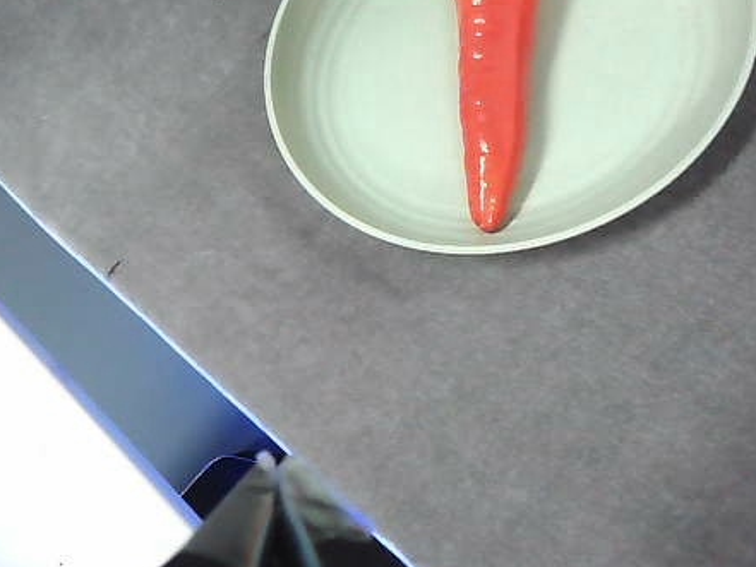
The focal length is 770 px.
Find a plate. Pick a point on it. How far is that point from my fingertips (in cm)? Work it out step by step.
Where the fingertips would meet: at (278, 480), depth ≈ 13.4 cm
Plate: at (648, 33), depth ≈ 32.2 cm
Ahead = object depth - fingertip depth = 32.2 - 13.4 = 18.8 cm
Right of the fingertips ≈ 15.3 cm
Down from the fingertips ≈ -15.0 cm
Straight-line distance = sqrt(ahead^2 + right^2 + down^2) = sqrt(18.8^2 + 15.3^2 + (-15.0)^2) = 28.5 cm
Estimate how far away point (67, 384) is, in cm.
38.7
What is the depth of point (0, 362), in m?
0.40
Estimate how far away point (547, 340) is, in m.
0.31
